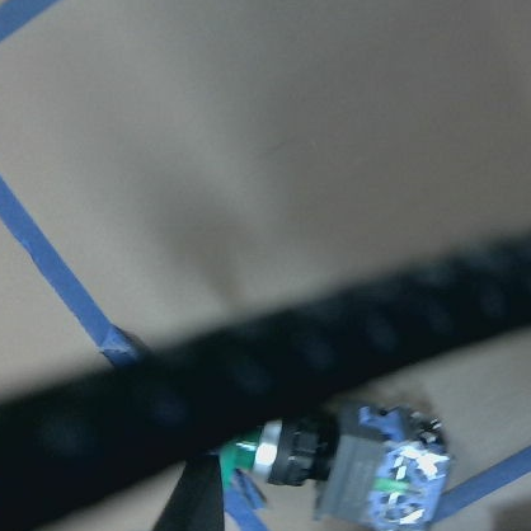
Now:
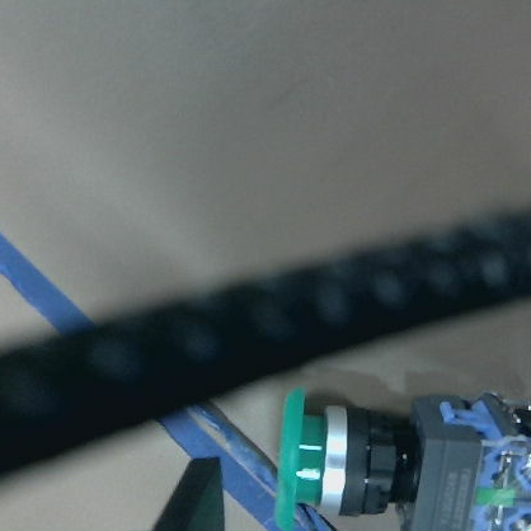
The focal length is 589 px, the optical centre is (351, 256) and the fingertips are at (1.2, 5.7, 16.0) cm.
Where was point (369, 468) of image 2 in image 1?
[295, 448]
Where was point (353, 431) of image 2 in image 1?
[288, 418]
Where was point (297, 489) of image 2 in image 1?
[236, 457]
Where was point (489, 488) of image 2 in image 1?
[386, 479]
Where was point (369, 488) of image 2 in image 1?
[292, 464]
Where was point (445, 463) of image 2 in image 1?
[354, 454]
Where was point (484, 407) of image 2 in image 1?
[397, 415]
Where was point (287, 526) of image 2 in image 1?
[224, 487]
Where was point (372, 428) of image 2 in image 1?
[303, 418]
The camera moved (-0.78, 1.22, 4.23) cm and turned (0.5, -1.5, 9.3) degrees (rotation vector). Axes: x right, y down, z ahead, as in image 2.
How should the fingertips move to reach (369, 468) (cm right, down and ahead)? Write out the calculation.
Same point in image 1: (295, 448)
Lens distortion: small
Corrected for the turn = (295, 448) rotated by (-0.5, 1.5, -9.3) degrees = (343, 459)
Parallax in x = 343 - 369 = -26 px
Pixels from centre = 343 - 351 = -8 px
Depth = (focal length * move right - pixels from centre * move ahead) / parallax = (589 * (-0.78) - (-8) * 4.23) / (-26) = (-459.42 - (-33.84)) / (-26) = -425.58 / (-26) = 16.4 cm
Right of the camera = (x - centre x) * depth / focal length = (369 - 351) * 16.4 / 589 = 0.5 cm
Down from the camera = (y - centre y) * depth / focal length = (468 - 256) * 16.4 / 589 = 5.9 cm
From the fingertips = (right, down, depth) - fingertips = (0.5, 5.9, 16.4) - (1.2, 5.7, 16.0) = (-0.7, 0.2, 0.4) cm
Between the fingers? yes
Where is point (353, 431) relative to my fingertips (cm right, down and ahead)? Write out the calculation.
Same point in image 1: (288, 418)
Lens distortion: small
Corrected for the turn = (288, 418) rotated by (-0.5, 1.5, -9.3) degrees = (331, 430)
Parallax in x = 331 - 353 = -22 px
Pixels from centre = 331 - 351 = -20 px
Depth = (focal length * move right - pixels from centre * move ahead) / parallax = (589 * (-0.78) - (-20) * 4.23) / (-22) = (-459.42 - (-84.6)) / (-22) = -374.82 / (-22) = 17.0 cm
Right of the camera = (x - centre x) * depth / focal length = (353 - 351) * 17.0 / 589 = 0.1 cm
Down from the camera = (y - centre y) * depth / focal length = (431 - 256) * 17.0 / 589 = 5.1 cm
From the fingertips = (right, down, depth) - fingertips = (0.1, 5.1, 17.0) - (1.2, 5.7, 16.0) = (-1.1, -0.6, 1.0) cm
Between the fingers? maybe
